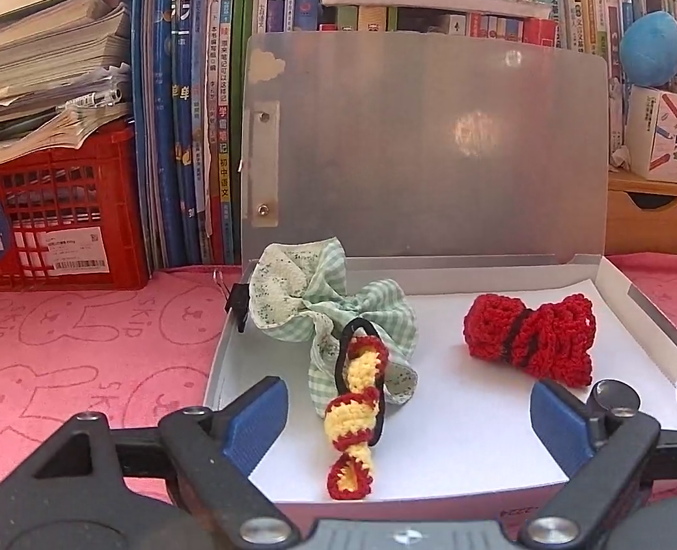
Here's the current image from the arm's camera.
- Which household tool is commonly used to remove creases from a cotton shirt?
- A clothes iron
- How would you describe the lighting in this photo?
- The scene is brightly lit, with a reflection of light visible on the raised translucent panel.
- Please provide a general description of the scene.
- A shallow white box with a raised translucent lid rests on a pink cloth and holds a green checked bow, a yellow and red crocheted piece and a red crocheted bow. Behind it stand a row of books and a red crate filled with papers. The two blue-padded jaws of a gripper extend into the foreground.
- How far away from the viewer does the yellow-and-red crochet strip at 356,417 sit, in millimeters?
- I'd estimate 227 mm.
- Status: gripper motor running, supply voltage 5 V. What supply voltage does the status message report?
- 5 V
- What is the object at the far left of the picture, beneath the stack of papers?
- A red plastic crate
